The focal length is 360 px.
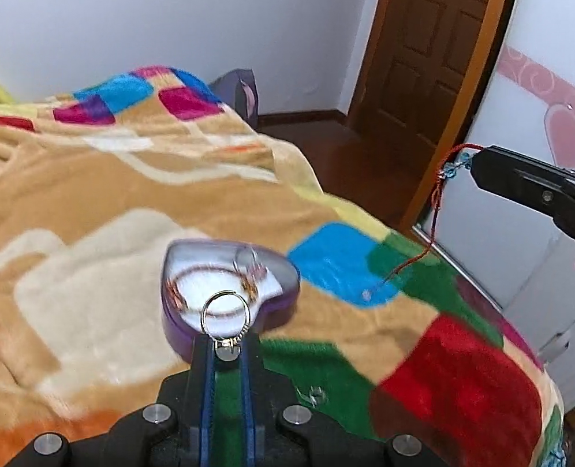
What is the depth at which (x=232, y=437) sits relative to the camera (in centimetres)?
17.2

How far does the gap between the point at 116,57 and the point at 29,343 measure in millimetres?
1344

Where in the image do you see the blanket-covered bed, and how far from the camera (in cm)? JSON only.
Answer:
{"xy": [55, 230], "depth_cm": 25.3}

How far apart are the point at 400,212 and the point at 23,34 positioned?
68.27 inches

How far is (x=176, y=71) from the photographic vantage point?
708 mm

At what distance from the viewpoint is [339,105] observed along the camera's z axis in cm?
223.1

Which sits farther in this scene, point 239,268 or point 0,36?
point 0,36

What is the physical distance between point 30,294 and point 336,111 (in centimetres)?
225.9

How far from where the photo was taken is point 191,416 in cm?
7.4

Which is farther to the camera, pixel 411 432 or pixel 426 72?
pixel 426 72

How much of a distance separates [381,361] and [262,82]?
1.744 m

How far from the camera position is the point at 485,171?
0.442ft

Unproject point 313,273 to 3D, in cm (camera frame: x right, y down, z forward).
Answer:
(2.2, 3.4, 30.2)

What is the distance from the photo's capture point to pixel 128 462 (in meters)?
0.055

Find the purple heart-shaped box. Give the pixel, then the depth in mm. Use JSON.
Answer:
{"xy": [228, 288], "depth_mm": 248}

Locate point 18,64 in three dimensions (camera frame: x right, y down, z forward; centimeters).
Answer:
(-93.2, -64.4, 90.2)

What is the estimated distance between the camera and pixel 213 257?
0.877 feet

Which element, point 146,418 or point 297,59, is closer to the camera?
point 146,418

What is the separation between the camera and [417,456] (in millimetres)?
64
